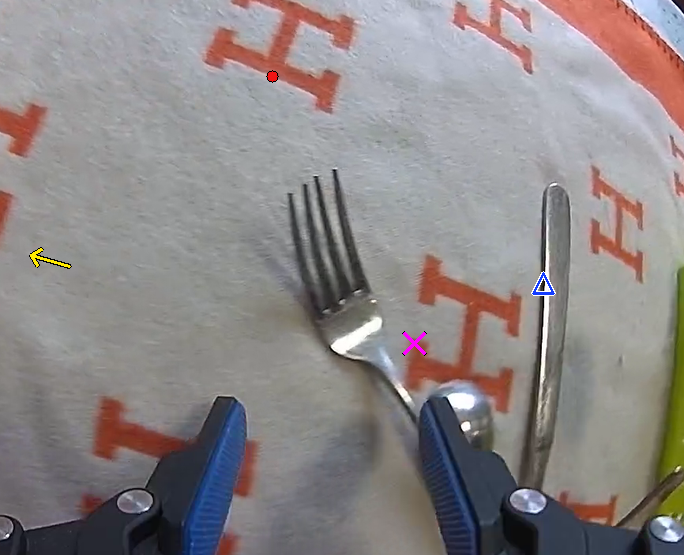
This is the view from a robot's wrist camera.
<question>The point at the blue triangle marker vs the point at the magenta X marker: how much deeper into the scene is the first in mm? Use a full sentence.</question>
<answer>The depth offset of the point at the blue triangle marker relative to the point at the magenta X marker is 27 millimeters.</answer>
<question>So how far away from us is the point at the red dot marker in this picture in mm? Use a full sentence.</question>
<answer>From the look of it, the point at the red dot marker is 148 millimeters from the camera.</answer>
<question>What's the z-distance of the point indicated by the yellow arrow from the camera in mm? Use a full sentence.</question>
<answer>Measured from the camera, the point indicated by the yellow arrow is 113 millimeters away.</answer>
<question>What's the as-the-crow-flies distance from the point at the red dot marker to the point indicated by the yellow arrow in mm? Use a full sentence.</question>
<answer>distance from the point at the red dot marker to the point indicated by the yellow arrow is roughly 92 millimeters</answer>
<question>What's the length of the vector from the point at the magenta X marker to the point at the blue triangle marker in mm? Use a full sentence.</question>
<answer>The distance separating the point at the magenta X marker and the point at the blue triangle marker is roughly 66 millimeters.</answer>
